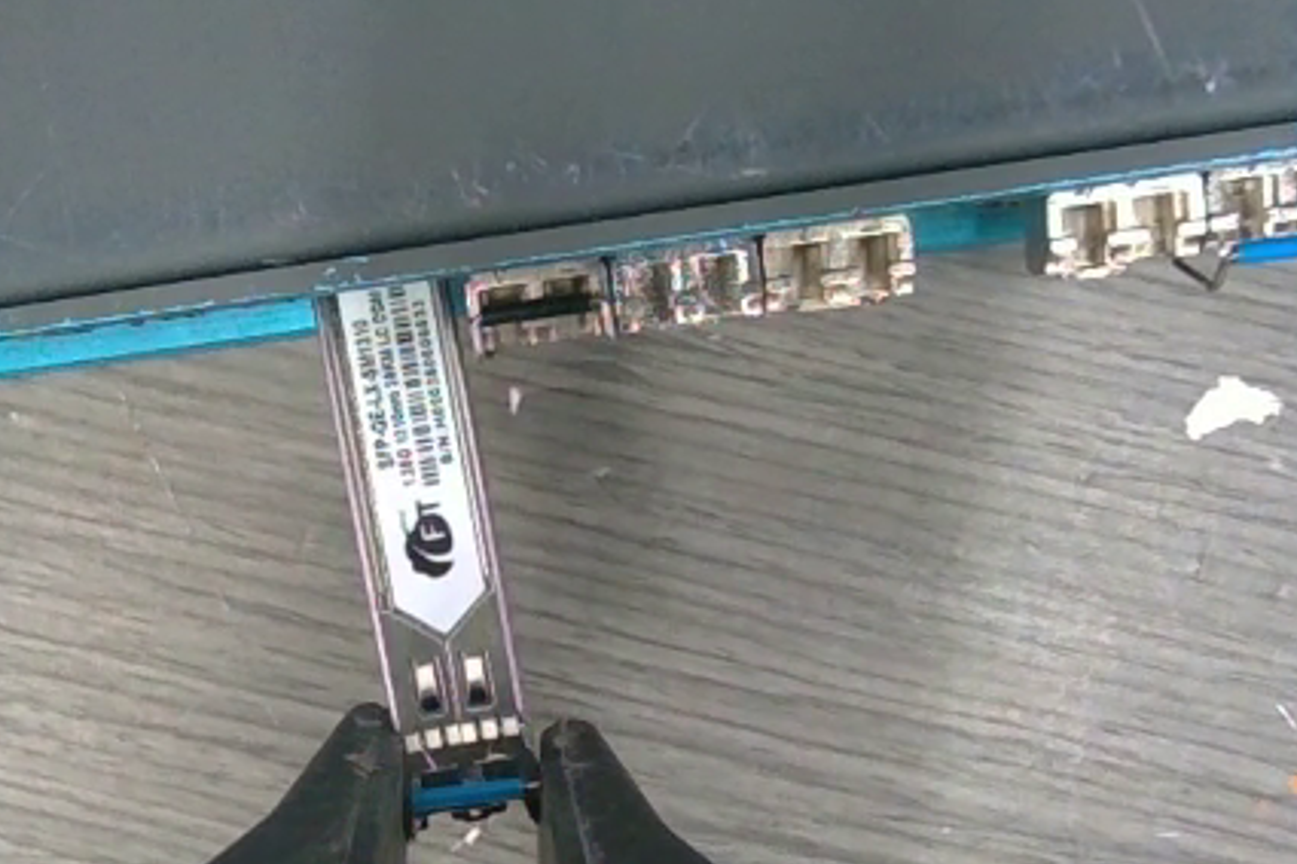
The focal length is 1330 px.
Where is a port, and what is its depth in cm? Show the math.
Location: (837, 267)
Edges: (764, 272), (912, 257)
Size in the image = √((912 - 764)² + (272 - 257)²) = 149 px
Real size ≈ 1.4 cm
Depth = focal length × real size / size in the image = 1330 × 1.4 / 149 = 12.5 cm
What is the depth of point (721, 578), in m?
0.162
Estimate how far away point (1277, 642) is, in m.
0.156
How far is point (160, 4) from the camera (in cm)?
11.5
